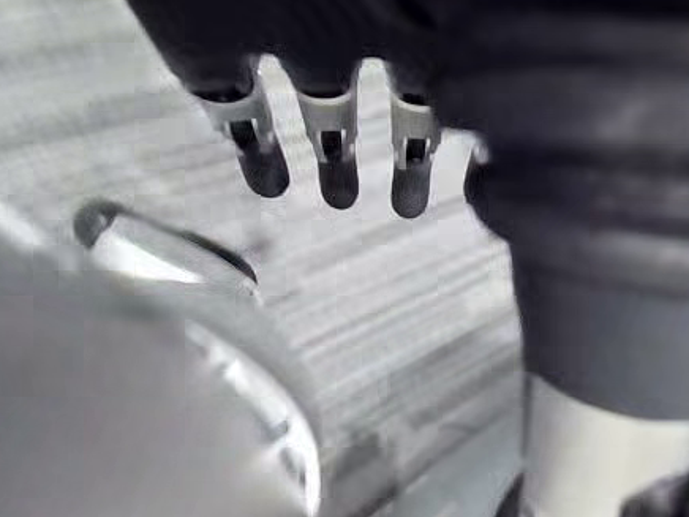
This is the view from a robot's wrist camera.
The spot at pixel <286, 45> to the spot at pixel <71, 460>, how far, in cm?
Around 10.0 centimeters.
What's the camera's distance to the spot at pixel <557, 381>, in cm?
Looks like 7.0 centimeters.
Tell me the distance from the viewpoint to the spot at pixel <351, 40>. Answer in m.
Around 0.077 meters.
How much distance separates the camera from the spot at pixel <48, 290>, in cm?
Depth: 14.9 centimeters.
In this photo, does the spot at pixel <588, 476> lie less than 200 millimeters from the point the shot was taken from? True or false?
true
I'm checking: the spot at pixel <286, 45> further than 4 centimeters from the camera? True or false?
true
